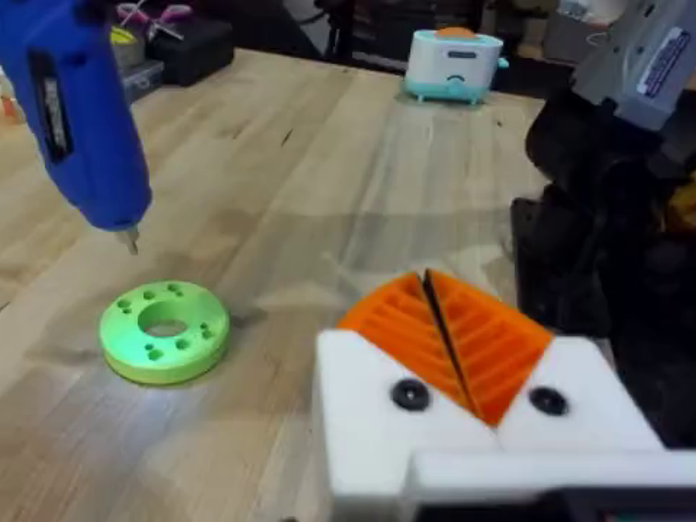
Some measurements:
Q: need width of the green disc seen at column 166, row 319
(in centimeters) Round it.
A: 8 cm.
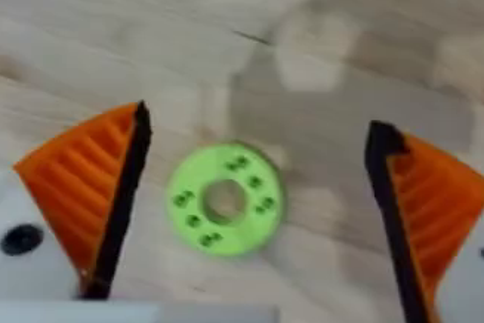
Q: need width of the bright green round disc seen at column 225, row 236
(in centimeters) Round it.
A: 9 cm.
